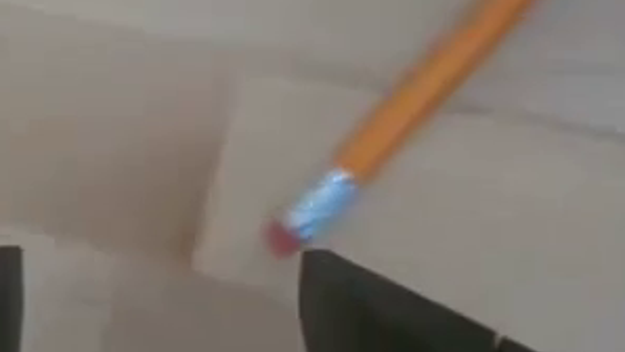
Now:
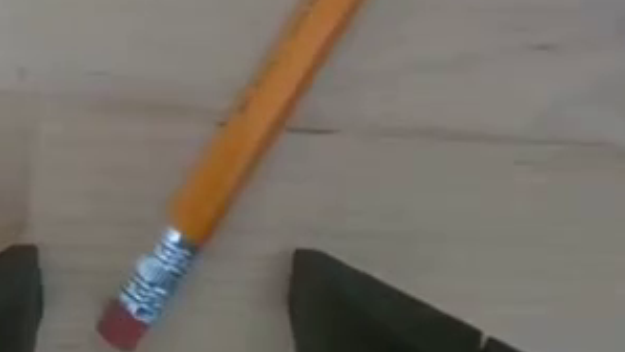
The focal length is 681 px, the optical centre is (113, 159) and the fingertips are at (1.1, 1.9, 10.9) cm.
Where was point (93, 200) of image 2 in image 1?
[275, 140]
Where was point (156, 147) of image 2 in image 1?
[334, 108]
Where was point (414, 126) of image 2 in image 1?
[558, 117]
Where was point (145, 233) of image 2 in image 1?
[314, 171]
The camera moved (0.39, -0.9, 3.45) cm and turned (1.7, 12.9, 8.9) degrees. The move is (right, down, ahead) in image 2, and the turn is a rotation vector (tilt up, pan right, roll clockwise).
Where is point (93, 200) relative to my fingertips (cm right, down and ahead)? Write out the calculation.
In image 1: (275, 140)
Lens distortion: small
With the camera's turn undone = (275, 140) rotated by (-1.7, -12.9, -8.9) degrees = (116, 148)
Parallax in y = 148 - 200 = -52 px
Pixels from centre = 148 - 159 = -11 px
Depth = (focal length · move down - pixels from centre · move ahead) / parallax = (681 · (-0.9) - (-11) · 3.45) / (-52) = (-612.9 - (-37.95)) / (-52) = -574.95 / (-52) = 11.1 cm
Right of the camera = (x - centre x) · depth / focal length = (93 - 113) · 11.1 / 681 = -0.3 cm
Down from the camera = (y - centre y) · depth / focal length = (200 - 159) · 11.1 / 681 = 0.7 cm
From the fingertips = (right, down, depth) - fingertips = (-0.3, 0.7, 11.1) - (1.1, 1.9, 10.9) = (-1.4, -1.2, 0.2) cm
Is that point where the fingertips would close? maybe
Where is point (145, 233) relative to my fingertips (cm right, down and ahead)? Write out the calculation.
In image 1: (314, 171)
Lens distortion: small
With the camera's turn undone = (314, 171) rotated by (-1.7, -12.9, -8.9) degrees = (157, 172)
Parallax in y = 172 - 233 = -61 px
Pixels from centre = 172 - 159 = 13 px
Depth = (focal length · move down - pixels from centre · move ahead) / parallax = (681 · (-0.9) - 13 · 3.45) / (-61) = (-612.9 - 44.85) / (-61) = -657.75 / (-61) = 10.8 cm
Right of the camera = (x - centre x) · depth / focal length = (145 - 113) · 10.8 / 681 = 0.5 cm
Down from the camera = (y - centre y) · depth / focal length = (233 - 159) · 10.8 / 681 = 1.2 cm
From the fingertips = (right, down, depth) - fingertips = (0.5, 1.2, 10.8) - (1.1, 1.9, 10.9) = (-0.6, -0.7, -0.1) cm
Is that point where the fingertips would close? yes
